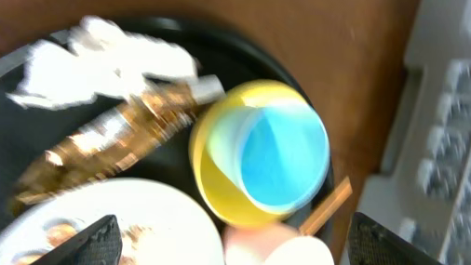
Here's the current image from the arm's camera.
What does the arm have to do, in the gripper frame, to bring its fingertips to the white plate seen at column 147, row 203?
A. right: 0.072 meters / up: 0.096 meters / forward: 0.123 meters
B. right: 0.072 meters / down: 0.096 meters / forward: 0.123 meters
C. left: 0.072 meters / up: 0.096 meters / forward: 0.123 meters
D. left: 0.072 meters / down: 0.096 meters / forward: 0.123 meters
D. left: 0.072 meters / down: 0.096 meters / forward: 0.123 meters
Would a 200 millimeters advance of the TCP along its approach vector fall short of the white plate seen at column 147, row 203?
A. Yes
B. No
B. No
